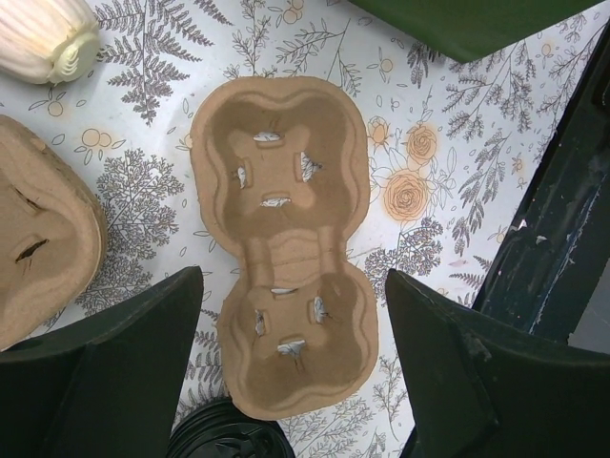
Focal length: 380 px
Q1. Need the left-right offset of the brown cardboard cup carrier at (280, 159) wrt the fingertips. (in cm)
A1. Left by 1.1 centimetres

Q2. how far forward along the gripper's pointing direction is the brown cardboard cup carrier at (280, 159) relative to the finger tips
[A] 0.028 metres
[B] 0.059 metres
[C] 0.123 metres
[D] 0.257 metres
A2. C

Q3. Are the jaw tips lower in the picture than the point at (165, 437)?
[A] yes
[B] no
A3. B

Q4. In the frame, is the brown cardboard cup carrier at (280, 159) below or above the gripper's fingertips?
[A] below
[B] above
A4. B

